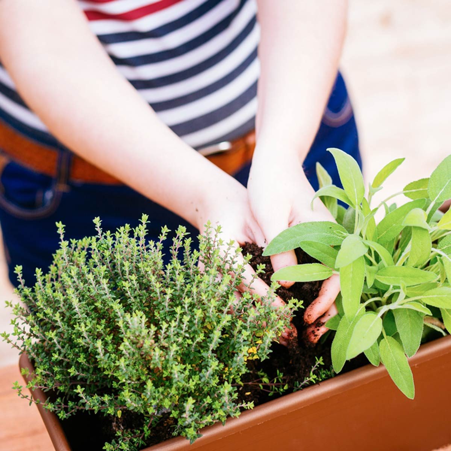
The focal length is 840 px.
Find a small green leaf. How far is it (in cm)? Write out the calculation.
Position in the image: (306, 234)
Opposite edges: (267, 245), (344, 228)
Span in the image = √((344 - 267)² + (245 - 228)²) = 79 px
Real span ≈ 6.6 cm
Depth = focal length · real span / span in the image = 840 · 6.6 / 79 = 70.2 cm
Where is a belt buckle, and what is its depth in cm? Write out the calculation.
Position in the image: (215, 148)
Opposite edges: (199, 152), (232, 144)
Span in the image = √((232 - 199)² + (152 - 144)²) = 34 px
Real span ≈ 4.1 cm
Depth = focal length · real span / span in the image = 840 · 4.1 / 34 = 101.3 cm
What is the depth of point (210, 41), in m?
0.98
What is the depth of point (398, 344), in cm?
69.8
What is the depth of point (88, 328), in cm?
66.3
